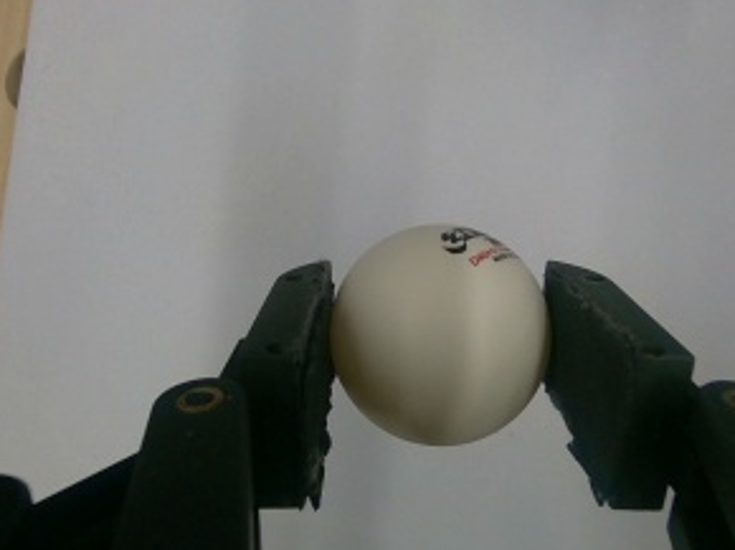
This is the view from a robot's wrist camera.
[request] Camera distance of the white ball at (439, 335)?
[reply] Approx. 3.0 in
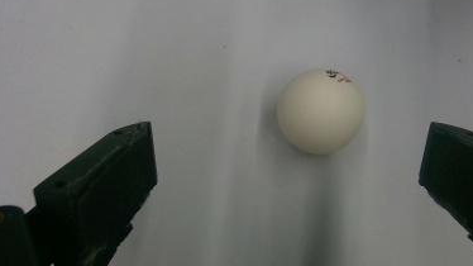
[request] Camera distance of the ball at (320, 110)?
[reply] Approx. 4.5 in
